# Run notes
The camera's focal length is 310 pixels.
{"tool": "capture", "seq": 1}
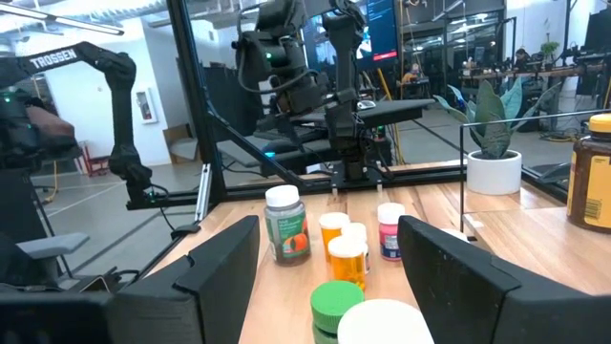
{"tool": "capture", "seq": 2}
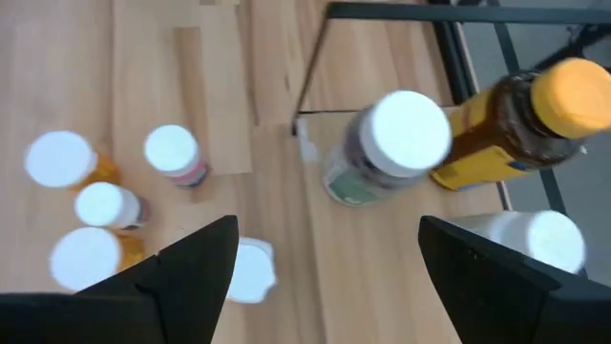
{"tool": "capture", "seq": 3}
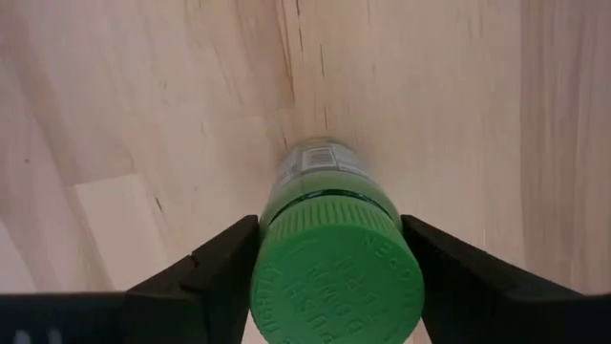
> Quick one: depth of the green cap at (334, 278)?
approximately 3.3 in
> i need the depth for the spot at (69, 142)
approximately 6.6 in
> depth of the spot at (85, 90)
approximately 6.3 in
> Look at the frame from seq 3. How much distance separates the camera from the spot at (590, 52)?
approximately 5.6 in
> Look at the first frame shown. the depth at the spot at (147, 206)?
approximately 33.7 in
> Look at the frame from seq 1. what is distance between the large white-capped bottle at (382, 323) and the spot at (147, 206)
approximately 32.7 in
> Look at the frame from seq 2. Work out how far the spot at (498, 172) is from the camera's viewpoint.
approximately 9.2 in
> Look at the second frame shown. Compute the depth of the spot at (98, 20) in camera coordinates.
approximately 13.2 in
